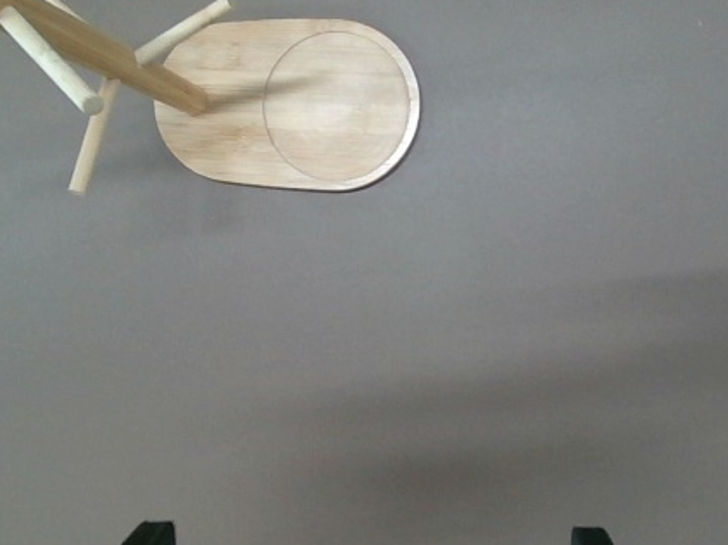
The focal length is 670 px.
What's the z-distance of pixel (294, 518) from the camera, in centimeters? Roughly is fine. about 57 cm
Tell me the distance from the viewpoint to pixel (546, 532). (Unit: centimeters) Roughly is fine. about 54 cm
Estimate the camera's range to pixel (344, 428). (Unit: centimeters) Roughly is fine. about 56 cm
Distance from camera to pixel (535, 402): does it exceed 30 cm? yep
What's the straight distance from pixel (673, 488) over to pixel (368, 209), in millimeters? about 341 mm
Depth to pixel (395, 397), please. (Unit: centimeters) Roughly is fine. about 56 cm
